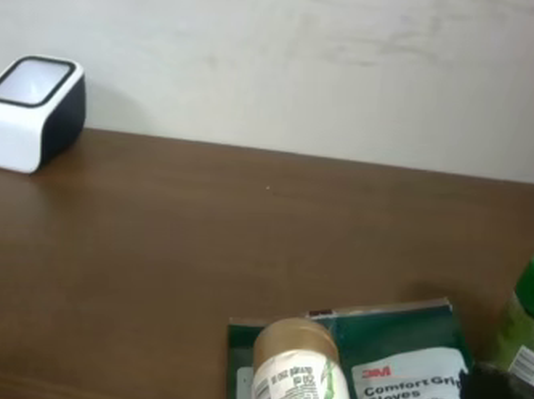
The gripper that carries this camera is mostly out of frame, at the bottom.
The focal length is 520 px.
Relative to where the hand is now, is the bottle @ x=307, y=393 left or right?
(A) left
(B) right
B
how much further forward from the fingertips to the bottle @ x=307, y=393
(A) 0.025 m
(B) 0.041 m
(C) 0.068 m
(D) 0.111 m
D
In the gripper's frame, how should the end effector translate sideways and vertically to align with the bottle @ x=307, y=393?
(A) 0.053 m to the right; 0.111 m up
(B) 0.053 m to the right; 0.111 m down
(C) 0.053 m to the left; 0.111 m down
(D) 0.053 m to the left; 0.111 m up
B
